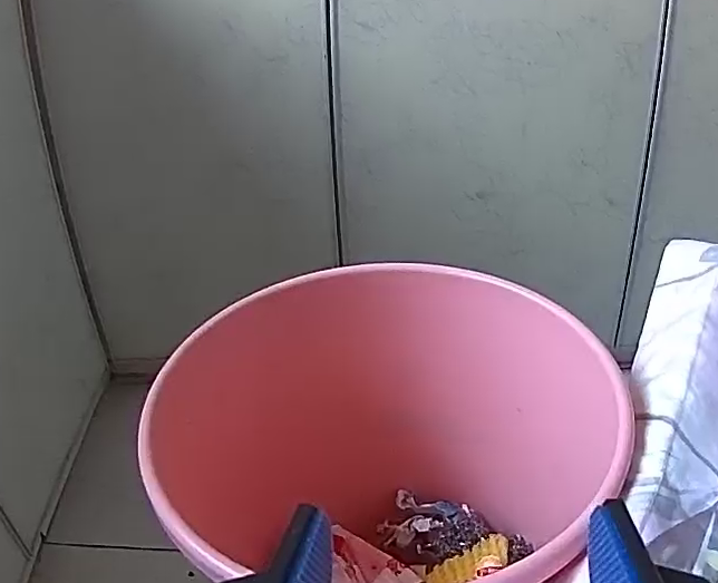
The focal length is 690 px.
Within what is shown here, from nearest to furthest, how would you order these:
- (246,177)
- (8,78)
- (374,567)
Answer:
1. (374,567)
2. (8,78)
3. (246,177)

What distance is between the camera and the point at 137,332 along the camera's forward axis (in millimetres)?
989

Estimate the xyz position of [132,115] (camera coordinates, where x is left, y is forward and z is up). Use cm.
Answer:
(28.6, 80.7, 22.0)

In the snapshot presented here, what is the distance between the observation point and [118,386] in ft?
3.37

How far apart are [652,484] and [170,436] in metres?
0.21

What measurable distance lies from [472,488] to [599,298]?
56.6 centimetres

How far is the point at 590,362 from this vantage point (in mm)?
318

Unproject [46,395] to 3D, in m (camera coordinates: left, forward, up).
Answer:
(0.405, 0.811, -0.123)

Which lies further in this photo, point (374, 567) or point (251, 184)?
point (251, 184)

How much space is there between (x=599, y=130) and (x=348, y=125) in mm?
305

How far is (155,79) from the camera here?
78.1 centimetres

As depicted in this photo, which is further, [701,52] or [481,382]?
[701,52]

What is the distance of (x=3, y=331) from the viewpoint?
71.6cm

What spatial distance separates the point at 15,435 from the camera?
2.373 ft

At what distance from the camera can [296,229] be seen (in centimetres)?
88.7

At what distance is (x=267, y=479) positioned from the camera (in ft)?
1.31

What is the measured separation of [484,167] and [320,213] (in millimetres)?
214
